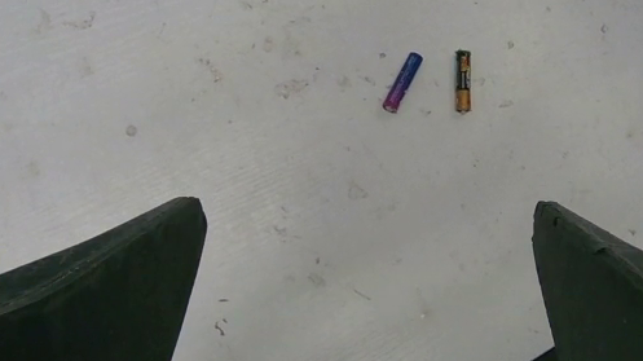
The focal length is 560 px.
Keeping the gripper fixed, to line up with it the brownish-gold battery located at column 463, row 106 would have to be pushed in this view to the left.
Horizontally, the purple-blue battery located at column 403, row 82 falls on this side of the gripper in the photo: right
